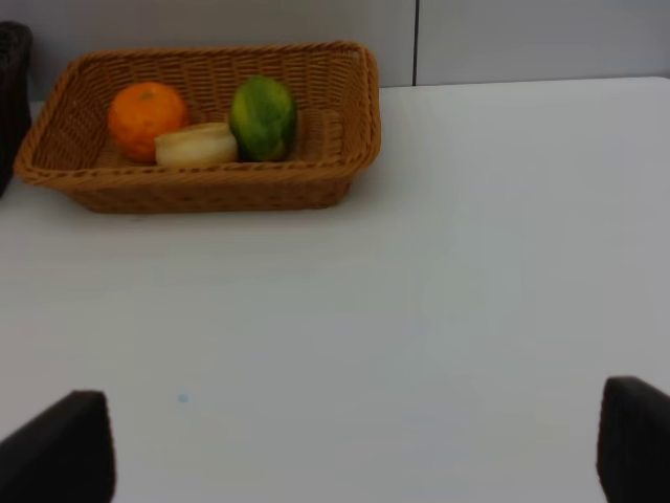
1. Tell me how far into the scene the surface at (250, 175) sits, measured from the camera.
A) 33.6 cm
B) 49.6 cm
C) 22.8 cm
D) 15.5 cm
B
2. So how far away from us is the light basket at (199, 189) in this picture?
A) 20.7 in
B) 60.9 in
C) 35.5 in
A
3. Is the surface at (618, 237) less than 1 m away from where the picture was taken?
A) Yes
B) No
A
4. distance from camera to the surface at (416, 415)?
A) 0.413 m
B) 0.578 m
A
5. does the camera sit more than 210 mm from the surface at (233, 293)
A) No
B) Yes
B
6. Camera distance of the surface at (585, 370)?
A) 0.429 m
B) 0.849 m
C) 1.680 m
A
